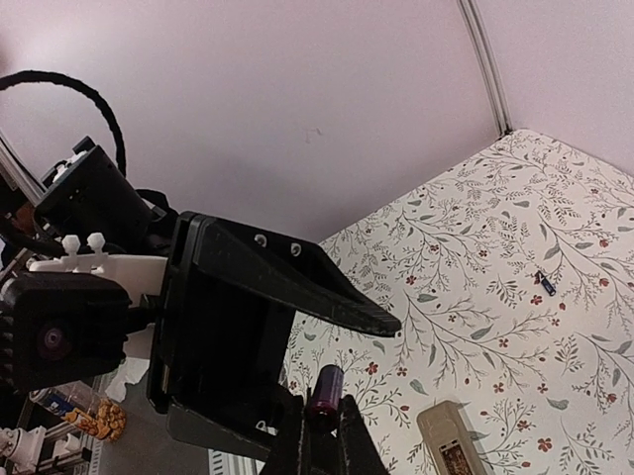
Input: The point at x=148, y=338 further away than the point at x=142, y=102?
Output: No
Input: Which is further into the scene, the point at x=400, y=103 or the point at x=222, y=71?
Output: The point at x=400, y=103
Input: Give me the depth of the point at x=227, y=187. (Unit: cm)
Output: 69.1 cm
